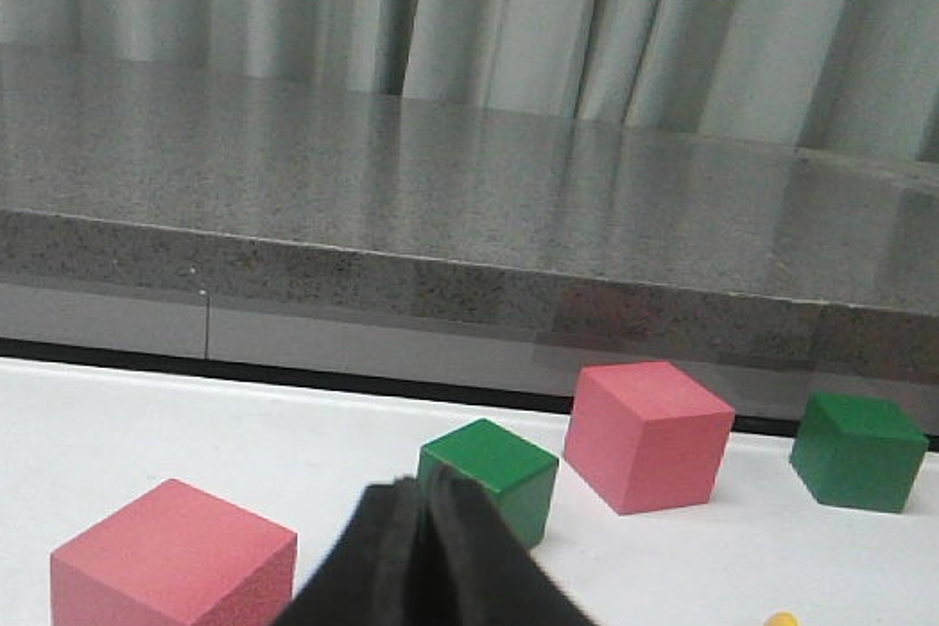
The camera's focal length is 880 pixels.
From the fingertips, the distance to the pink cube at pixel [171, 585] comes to 0.20 metres.
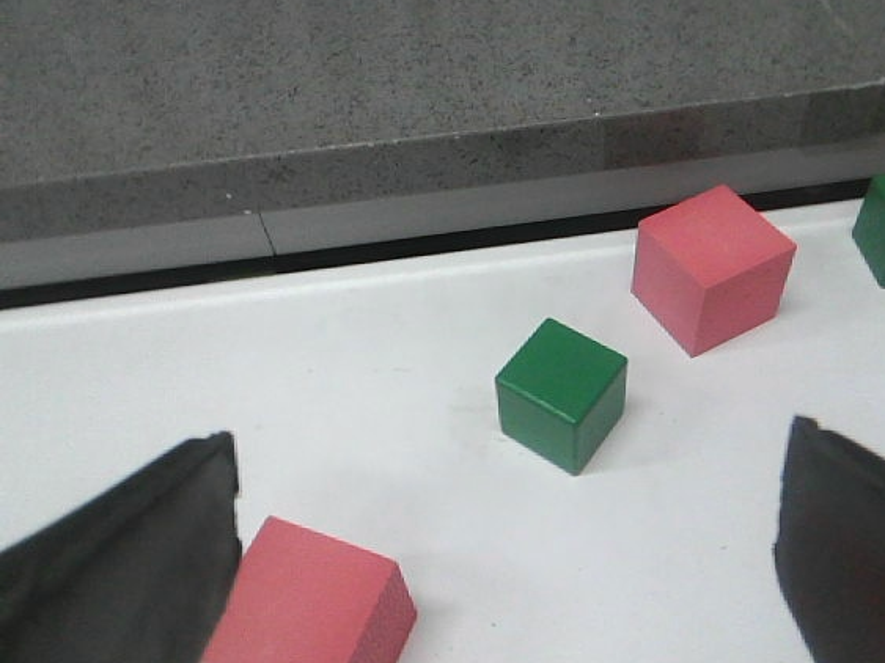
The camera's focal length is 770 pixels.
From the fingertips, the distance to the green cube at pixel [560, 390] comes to 0.26 metres.
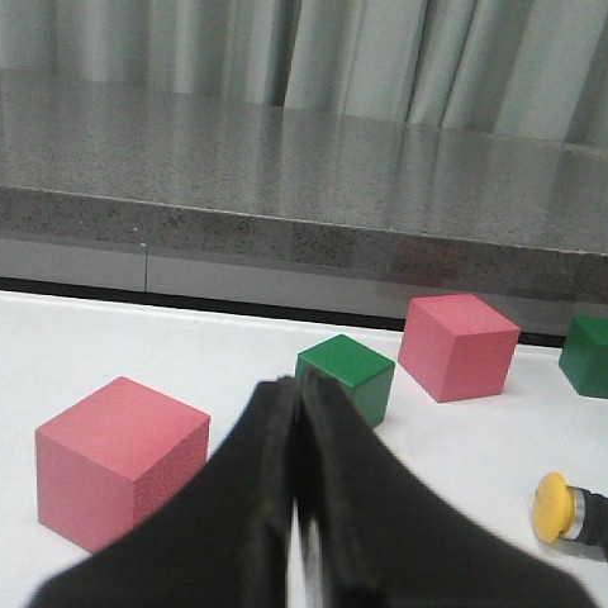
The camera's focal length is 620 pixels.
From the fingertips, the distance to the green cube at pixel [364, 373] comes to 0.29 metres.
